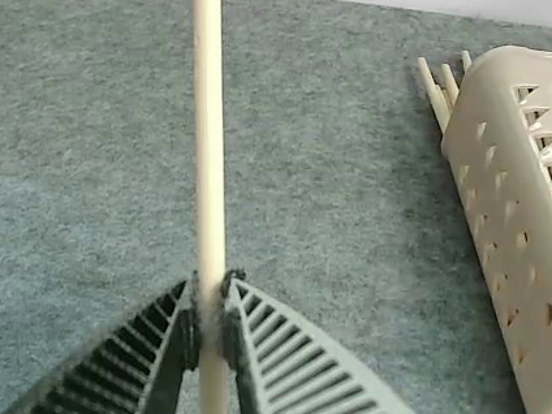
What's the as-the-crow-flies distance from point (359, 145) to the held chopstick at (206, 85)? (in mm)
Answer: 224 mm.
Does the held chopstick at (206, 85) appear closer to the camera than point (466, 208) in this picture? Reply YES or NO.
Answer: YES.
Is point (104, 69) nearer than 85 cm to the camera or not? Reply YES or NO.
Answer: YES.
